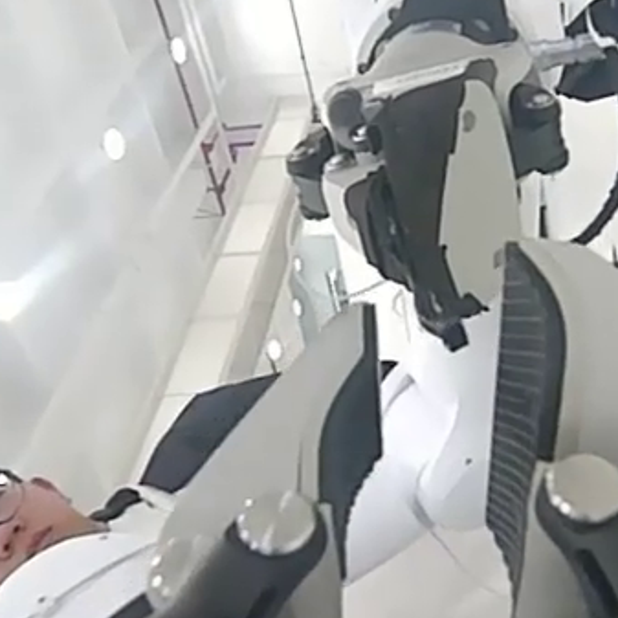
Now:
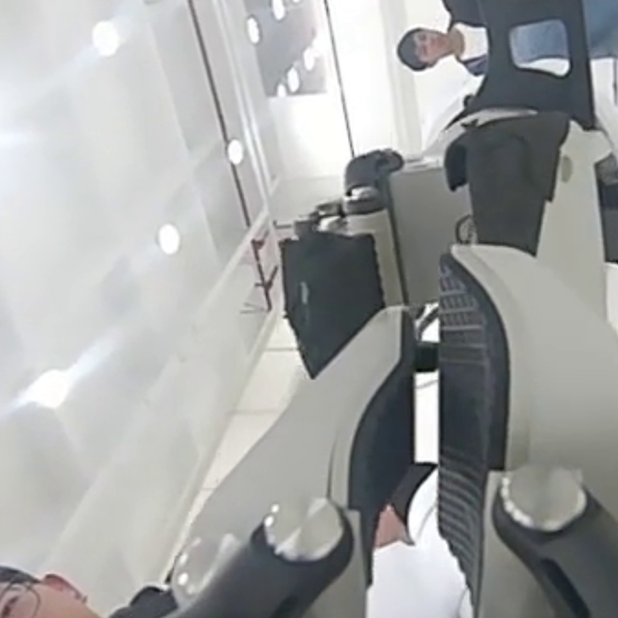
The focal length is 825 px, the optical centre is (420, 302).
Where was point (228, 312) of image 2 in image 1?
[180, 219]
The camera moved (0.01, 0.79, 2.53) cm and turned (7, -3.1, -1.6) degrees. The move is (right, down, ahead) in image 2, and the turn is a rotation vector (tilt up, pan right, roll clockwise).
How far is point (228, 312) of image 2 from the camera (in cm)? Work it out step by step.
Match in image 1: (180, 219)
Lens distortion: small
Corrected for the turn = (180, 219) rotated by (-7, 3.1, 1.6) degrees = (230, 315)
Shift in y = 315 − 312 = 3 px, too small to triangulate
Estimated depth ≈ 642.3 cm
